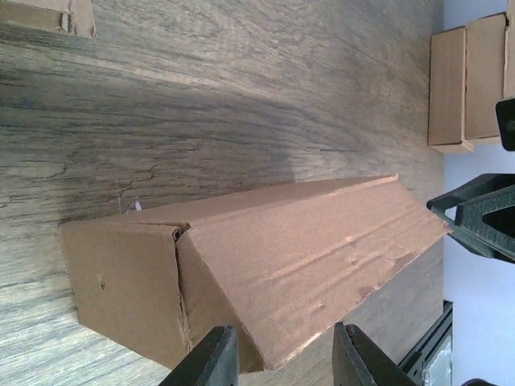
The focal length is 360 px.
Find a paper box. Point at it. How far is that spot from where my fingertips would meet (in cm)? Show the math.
Where the fingertips would meet: at (285, 345), depth ~ 9.5 cm
Paper box: at (490, 60), depth ~ 53.2 cm
Ahead = object depth - fingertip depth = 53.2 - 9.5 = 43.7 cm
Right of the fingertips ~ 31.3 cm
Down from the fingertips ~ -27.2 cm
Straight-line distance = sqrt(ahead**2 + right**2 + down**2) = sqrt(43.7**2 + 31.3**2 + (-27.2)**2) = 60.2 cm
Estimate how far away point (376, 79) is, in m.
0.42
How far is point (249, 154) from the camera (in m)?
0.26
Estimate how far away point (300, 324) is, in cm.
10.7
